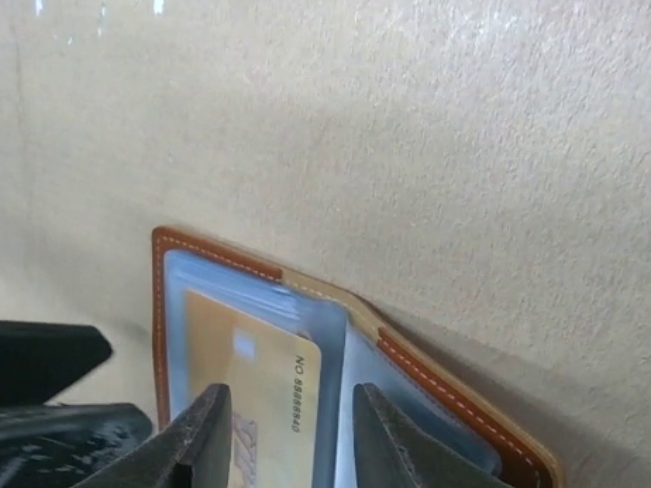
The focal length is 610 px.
Tell me if the leather cover located at (533, 473) is on the left or right side of the fingertips as seen in the image. Answer: right
Does the distance from the fingertips to the gold credit card located at (250, 356), in a straight line, come to at most 20 mm? Answer: No
Toward the leather cover located at (533, 473), does the gold credit card located at (250, 356) need to move up or down in the image? Answer: down
Should the gripper move to the right or to the left in order to pull away from the card holder located at (250, 318)? Answer: right
